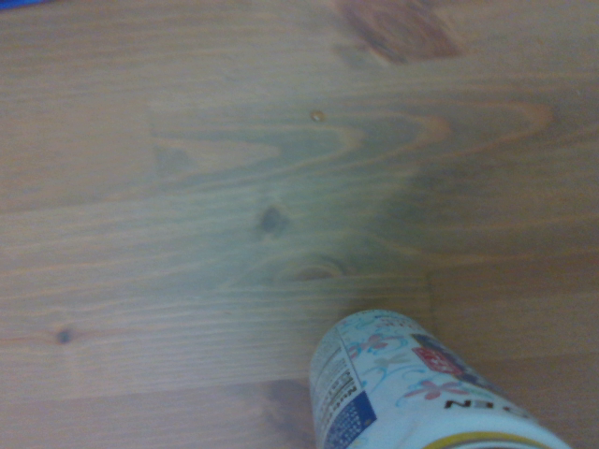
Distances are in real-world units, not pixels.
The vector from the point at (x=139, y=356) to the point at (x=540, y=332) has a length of 18 cm.
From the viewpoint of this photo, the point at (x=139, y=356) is 26 cm away.
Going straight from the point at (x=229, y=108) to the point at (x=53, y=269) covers 11 cm.
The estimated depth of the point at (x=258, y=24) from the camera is 26 cm.
